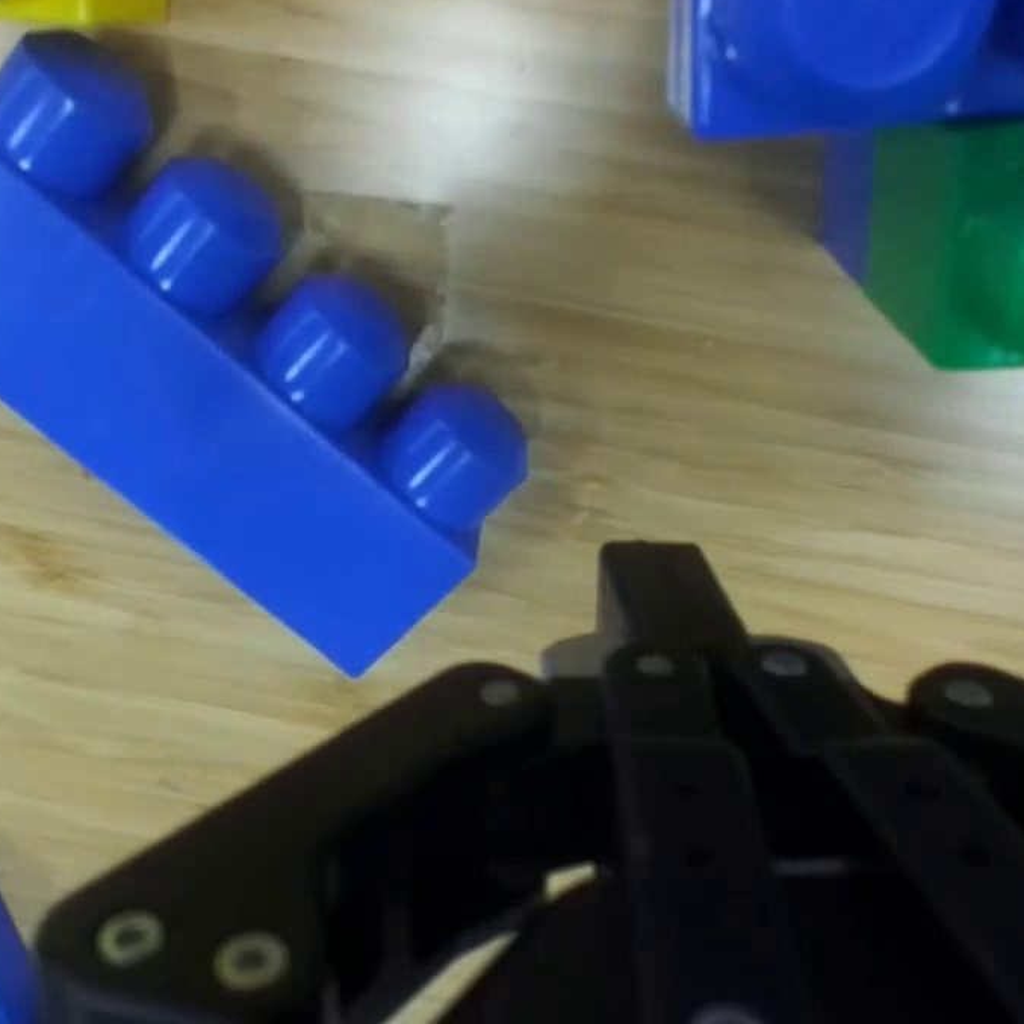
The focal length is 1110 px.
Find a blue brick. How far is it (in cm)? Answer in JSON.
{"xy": [74, 285], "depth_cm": 20.0}
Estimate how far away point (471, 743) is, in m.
0.11
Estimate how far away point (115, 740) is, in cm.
28.0
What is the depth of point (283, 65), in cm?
21.1
